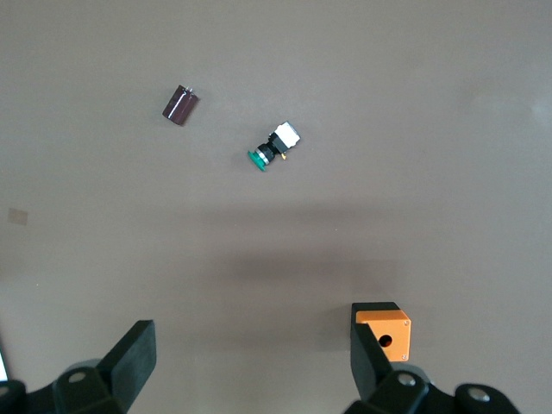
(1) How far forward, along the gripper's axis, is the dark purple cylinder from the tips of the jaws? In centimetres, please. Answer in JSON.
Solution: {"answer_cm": 34.6}
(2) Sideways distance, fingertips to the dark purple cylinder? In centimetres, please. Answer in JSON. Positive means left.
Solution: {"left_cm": 12.9}
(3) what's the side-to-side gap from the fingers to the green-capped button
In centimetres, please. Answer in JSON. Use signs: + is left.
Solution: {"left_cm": -0.9}
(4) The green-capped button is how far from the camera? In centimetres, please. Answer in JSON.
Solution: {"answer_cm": 50.3}
